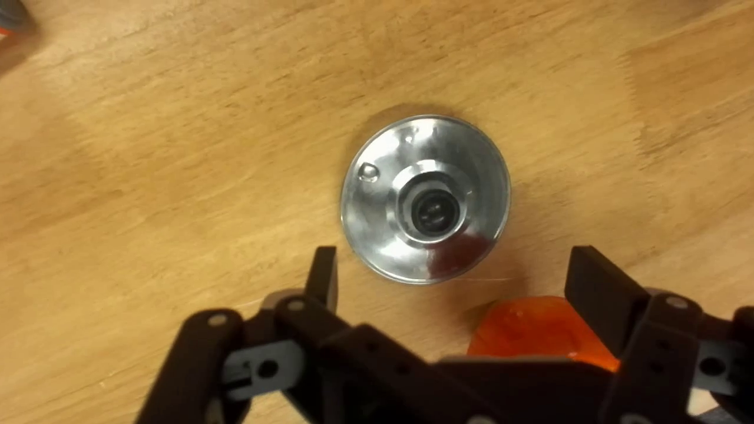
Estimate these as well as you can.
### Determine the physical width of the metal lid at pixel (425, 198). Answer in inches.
3.6 inches.

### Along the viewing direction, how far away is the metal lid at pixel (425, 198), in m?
0.218 metres.

